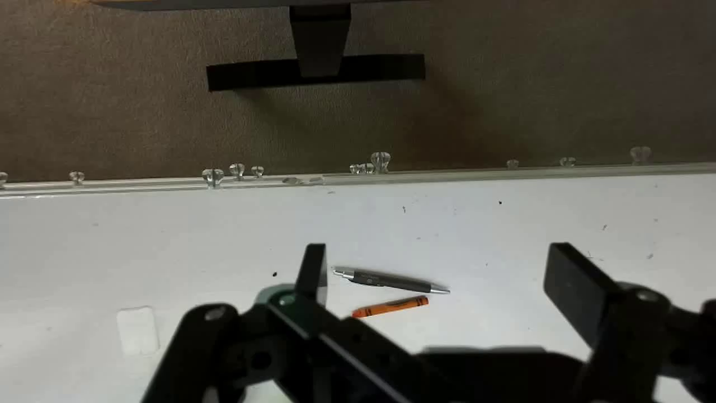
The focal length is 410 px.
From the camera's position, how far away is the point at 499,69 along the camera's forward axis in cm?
125.8

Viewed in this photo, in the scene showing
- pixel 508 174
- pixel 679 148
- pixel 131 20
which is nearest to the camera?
pixel 508 174

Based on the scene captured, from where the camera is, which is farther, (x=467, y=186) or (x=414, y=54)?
(x=414, y=54)

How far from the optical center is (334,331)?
0.09m

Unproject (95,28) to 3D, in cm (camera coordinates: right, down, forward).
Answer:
(-71.8, -47.6, 111.6)

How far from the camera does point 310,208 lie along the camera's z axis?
447mm

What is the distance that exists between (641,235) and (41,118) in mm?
1410

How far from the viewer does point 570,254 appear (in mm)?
143

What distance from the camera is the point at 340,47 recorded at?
81.1 cm

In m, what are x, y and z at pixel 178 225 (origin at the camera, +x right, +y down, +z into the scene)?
(-0.192, 0.024, 0.436)

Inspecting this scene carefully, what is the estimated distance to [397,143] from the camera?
1.26m

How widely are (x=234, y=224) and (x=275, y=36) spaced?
2.897 ft

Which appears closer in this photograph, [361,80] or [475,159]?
[361,80]

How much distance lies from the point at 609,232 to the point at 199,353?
515 millimetres

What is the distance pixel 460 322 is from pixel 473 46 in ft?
3.27

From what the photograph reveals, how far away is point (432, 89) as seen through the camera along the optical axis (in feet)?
4.08

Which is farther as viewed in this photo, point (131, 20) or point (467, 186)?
point (131, 20)

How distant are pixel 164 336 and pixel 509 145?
45.45 inches

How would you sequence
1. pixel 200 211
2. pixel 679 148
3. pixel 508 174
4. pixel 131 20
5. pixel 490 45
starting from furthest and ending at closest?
pixel 679 148
pixel 490 45
pixel 131 20
pixel 508 174
pixel 200 211

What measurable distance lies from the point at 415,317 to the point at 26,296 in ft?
1.37

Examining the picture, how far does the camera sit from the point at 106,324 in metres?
0.44

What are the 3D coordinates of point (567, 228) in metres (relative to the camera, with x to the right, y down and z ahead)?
(0.244, 0.029, 0.481)

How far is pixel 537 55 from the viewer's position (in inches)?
49.76
